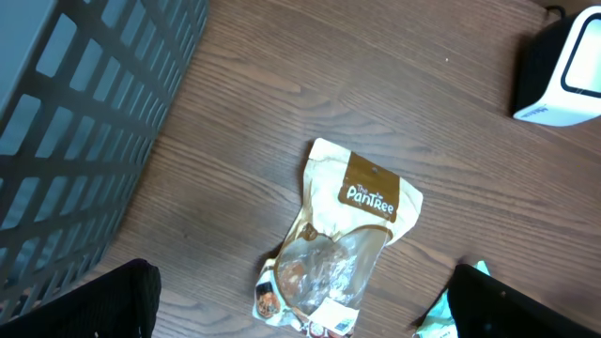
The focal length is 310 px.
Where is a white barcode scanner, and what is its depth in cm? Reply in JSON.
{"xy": [558, 94], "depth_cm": 35.4}
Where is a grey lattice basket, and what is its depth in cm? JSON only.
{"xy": [97, 53], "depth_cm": 16.3}
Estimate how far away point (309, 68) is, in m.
0.38
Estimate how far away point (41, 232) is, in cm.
18.1
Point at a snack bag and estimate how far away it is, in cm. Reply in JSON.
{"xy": [362, 203], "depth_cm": 33.1}
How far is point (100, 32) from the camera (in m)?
0.16
